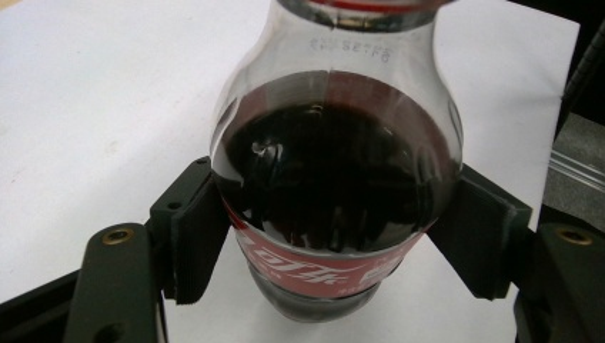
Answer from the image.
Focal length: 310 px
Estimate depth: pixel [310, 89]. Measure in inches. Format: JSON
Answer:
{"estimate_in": 3}
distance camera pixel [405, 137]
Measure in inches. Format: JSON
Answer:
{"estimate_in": 3}
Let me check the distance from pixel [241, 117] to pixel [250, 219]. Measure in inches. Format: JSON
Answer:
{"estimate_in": 1}
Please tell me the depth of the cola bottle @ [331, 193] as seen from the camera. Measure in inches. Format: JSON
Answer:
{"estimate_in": 3}
